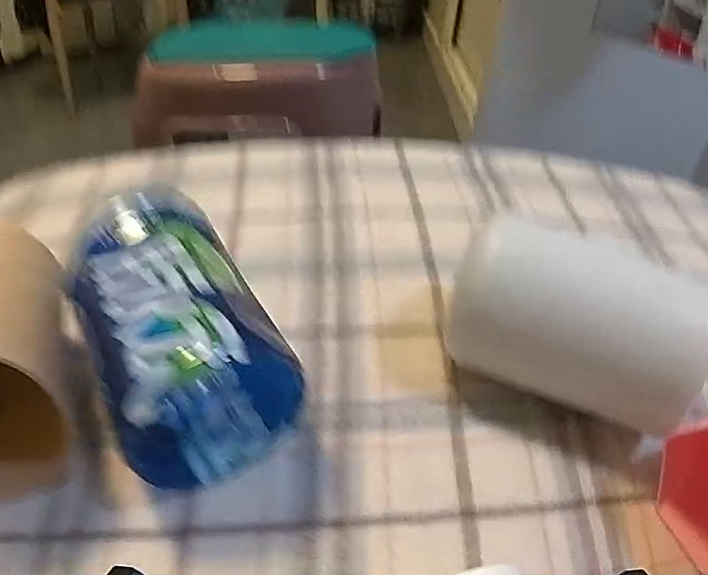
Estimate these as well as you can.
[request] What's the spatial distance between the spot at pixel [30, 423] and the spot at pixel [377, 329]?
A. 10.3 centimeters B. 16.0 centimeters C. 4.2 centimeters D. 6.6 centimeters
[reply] B
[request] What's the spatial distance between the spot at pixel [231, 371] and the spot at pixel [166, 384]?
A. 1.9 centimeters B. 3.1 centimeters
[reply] A
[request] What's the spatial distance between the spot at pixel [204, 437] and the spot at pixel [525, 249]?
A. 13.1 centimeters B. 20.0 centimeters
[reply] A
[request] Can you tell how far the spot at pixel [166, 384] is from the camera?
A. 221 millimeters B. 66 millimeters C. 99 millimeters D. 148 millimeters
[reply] D
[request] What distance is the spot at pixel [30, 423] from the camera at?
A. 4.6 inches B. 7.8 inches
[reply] B
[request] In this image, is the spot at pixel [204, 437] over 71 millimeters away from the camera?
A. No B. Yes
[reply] B
